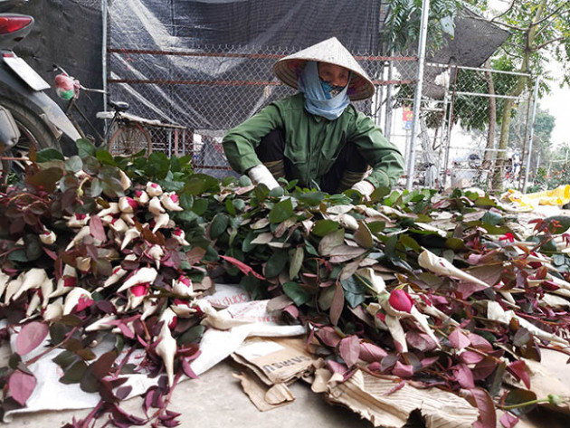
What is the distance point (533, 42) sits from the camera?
30.4 ft

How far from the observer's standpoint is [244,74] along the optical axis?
4.86m

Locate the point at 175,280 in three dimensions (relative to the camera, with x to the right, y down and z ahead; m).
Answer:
(-0.23, 0.14, 0.88)

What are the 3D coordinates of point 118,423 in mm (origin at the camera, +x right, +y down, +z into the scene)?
(-260, 329, 650)

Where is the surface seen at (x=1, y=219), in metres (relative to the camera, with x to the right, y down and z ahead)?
(-0.63, 0.01, 0.92)

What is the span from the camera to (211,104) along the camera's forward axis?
194 inches

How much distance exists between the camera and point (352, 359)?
0.76 metres

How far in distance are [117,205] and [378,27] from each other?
470cm

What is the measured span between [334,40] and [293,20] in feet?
10.4

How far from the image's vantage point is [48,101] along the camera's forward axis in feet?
7.63

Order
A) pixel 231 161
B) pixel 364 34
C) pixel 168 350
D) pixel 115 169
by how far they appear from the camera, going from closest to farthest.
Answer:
pixel 168 350 → pixel 115 169 → pixel 231 161 → pixel 364 34

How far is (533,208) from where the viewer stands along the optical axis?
2283 mm

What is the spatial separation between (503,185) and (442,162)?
1.94 meters

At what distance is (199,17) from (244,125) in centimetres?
365

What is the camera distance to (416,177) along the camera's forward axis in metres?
7.76

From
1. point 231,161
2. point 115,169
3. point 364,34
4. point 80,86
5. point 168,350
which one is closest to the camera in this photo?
point 168,350

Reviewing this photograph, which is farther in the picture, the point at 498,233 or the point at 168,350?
the point at 498,233

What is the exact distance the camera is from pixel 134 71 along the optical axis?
4656 millimetres

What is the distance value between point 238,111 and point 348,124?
2.91 meters

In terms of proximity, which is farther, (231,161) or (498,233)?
(231,161)

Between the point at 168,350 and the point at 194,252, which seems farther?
the point at 194,252

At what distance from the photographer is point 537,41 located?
31.1 feet

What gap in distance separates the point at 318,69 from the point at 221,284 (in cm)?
139
